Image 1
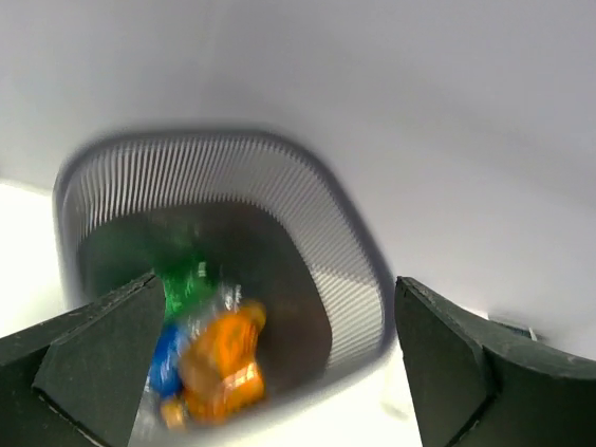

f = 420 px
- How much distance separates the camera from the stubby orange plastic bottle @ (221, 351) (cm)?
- Looks like 42.8 centimetres.
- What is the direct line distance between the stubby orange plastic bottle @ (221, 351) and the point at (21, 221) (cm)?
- approx 34.0 centimetres
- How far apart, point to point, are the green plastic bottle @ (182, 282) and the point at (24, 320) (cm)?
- Somewhere around 18.8 centimetres.
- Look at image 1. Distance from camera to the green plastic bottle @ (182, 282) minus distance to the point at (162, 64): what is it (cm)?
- 10.6 centimetres, approximately.
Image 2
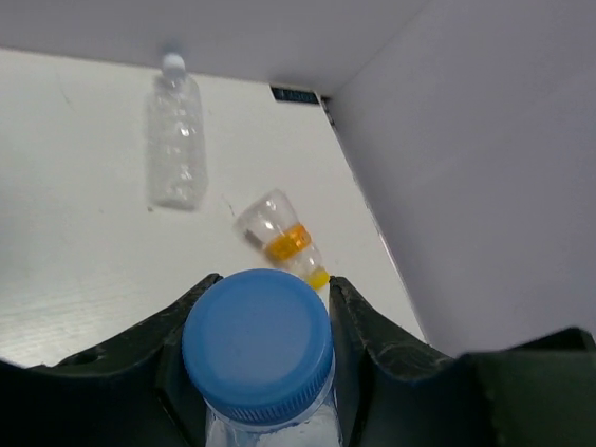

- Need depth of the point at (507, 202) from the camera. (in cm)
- 62.7 centimetres from the camera.
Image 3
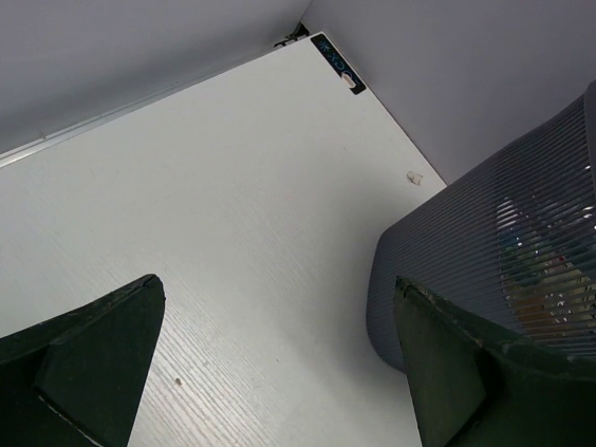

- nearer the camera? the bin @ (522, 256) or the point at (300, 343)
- The bin @ (522, 256) is closer to the camera.
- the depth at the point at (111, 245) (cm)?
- Looks like 38.6 centimetres.
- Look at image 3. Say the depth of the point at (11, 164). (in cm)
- About 37.3 centimetres from the camera.
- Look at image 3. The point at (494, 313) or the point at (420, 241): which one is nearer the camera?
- The point at (494, 313) sits closer.
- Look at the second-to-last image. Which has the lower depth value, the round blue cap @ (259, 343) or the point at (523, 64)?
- The round blue cap @ (259, 343) is closest.
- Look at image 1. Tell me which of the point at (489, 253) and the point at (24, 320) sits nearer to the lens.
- The point at (24, 320) is nearer the lens.
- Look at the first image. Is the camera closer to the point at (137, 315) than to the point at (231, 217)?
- Yes
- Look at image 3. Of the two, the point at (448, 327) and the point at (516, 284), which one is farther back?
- The farther one is the point at (516, 284).
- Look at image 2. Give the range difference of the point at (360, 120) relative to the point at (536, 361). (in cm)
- 77.5 centimetres more distance.
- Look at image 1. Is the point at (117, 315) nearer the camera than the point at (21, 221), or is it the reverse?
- That would be the point at (117, 315).
